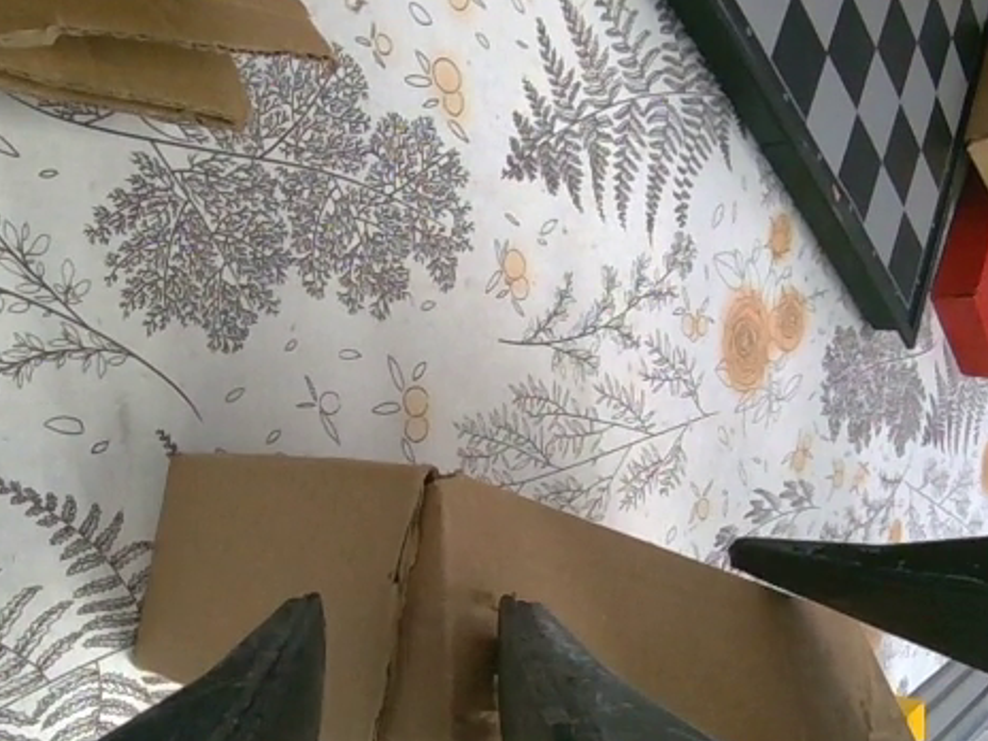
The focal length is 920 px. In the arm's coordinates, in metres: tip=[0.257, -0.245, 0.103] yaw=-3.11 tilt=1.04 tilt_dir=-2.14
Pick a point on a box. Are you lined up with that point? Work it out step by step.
Box: pixel (407, 539)
Spot straight below the gripper: (407, 619)
Gap right in the image ~ 0.004 m
Gap up in the image ~ 0.013 m
Image right, in the arm's axes = (cos(yaw), sin(yaw)) = (cos(-3.11), sin(-3.11)) = (-1.000, -0.032)
Image up, in the arm's axes = (-sin(yaw), cos(yaw)) = (0.032, -1.000)
Move = gap right * image right + gap up * image up = 0.004 * (-1.000, -0.032) + 0.013 * (0.032, -1.000) = (-0.004, -0.013) m
Goal = tip + move = (0.257, -0.245) + (-0.004, -0.013) = (0.253, -0.258) m
Distance to move = sqrt((-0.004)**2 + (-0.013)**2) = 0.014 m
Lined up (within 0.02 m)? 0.014 < 0.02, so yes
